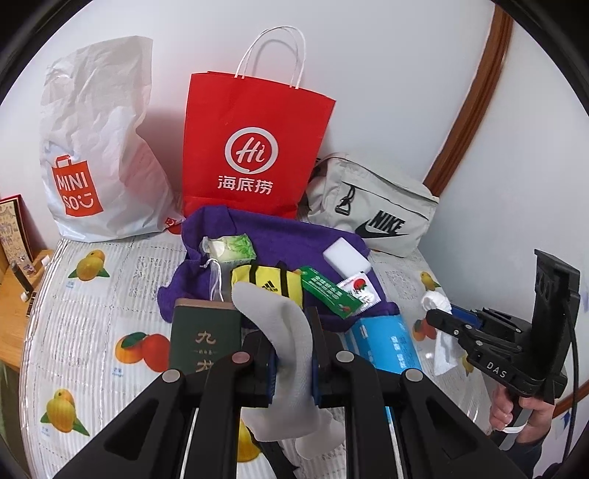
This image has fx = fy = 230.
Let me know the depth of the surface at <135, 196>. (in m) -> About 0.269 metres
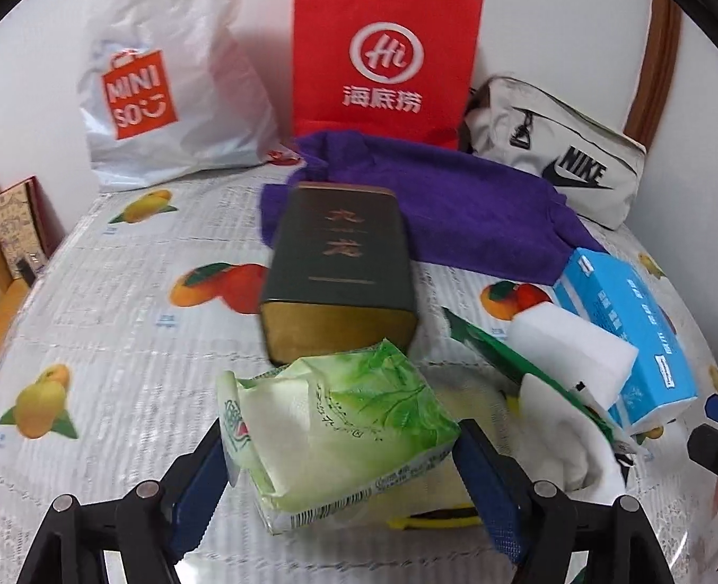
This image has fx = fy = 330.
Let me know the depth of the surface at <147, 296>. (in m) -> About 0.218 metres
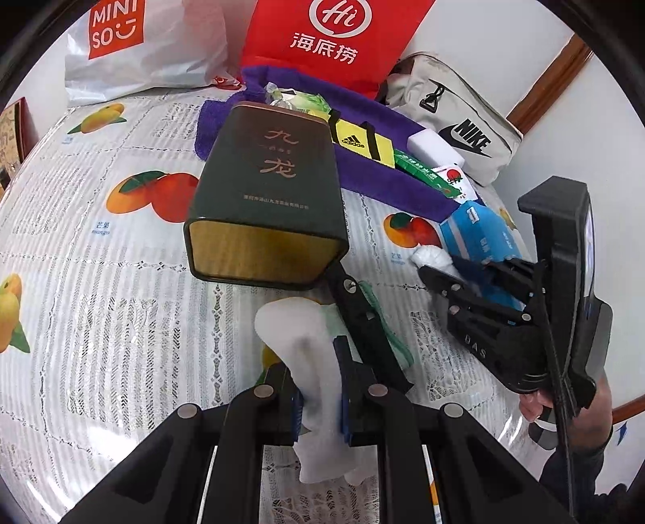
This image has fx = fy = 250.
Let me know the depth of the surface at <219, 154>. (in m) -> About 0.111 metres
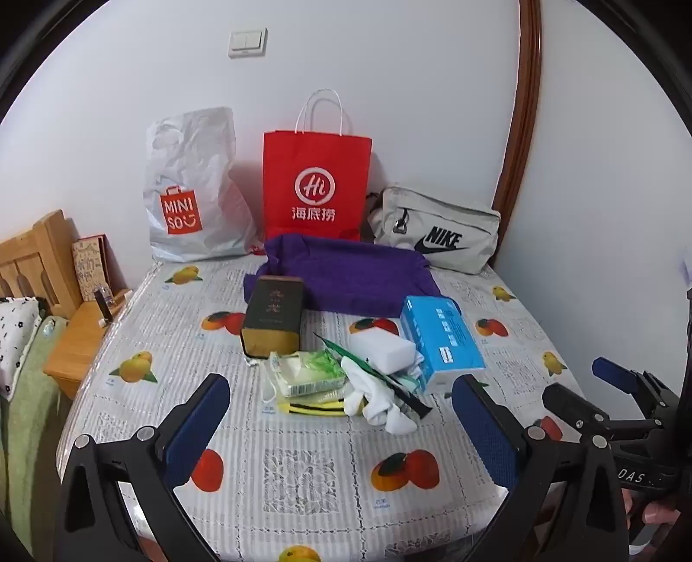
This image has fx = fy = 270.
Let me know the depth of the surface at <291, 395>. (in m) -> About 0.272 metres
